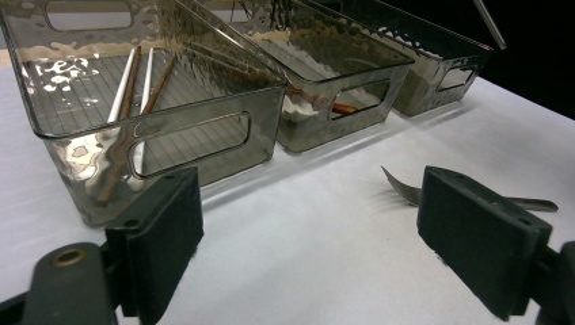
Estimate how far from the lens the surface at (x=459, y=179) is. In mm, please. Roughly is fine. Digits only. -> 87
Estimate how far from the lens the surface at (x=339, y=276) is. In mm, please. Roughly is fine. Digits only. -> 192
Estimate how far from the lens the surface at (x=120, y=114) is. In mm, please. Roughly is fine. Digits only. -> 269
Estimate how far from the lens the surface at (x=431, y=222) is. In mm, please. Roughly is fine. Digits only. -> 93
